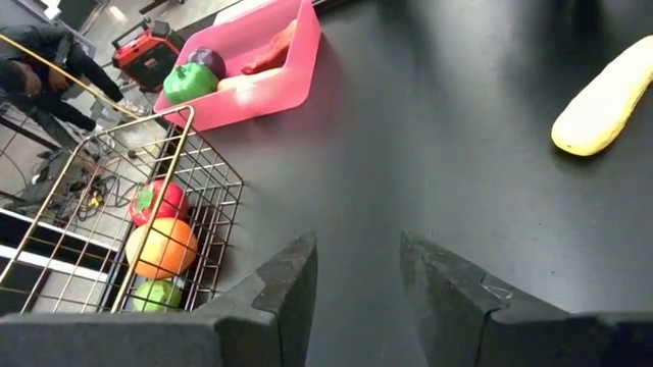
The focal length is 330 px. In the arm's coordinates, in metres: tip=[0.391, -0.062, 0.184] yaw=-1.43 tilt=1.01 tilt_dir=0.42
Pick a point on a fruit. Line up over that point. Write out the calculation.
Fruit: at (157, 291)
Spot straight below the gripper: (446, 338)
Error right in the picture: about -0.292 m
Error up in the picture: about 0.066 m
Picture right, in the arm's axes = (cos(yaw), sin(yaw)) = (cos(-1.43), sin(-1.43)) = (0.140, -0.990)
Picture up, in the arm's axes = (-sin(yaw), cos(yaw)) = (0.990, 0.140)
Move = error right * picture right + error up * picture up = -0.292 * (0.140, -0.990) + 0.066 * (0.990, 0.140) = (0.024, 0.298) m
Target = tip + move = (0.391, -0.062) + (0.024, 0.298) = (0.415, 0.236) m
Distance to move = sqrt(0.024^2 + 0.298^2) = 0.299 m
Lined up already (within 0.02 m)? 0.299 >= 0.02, so no
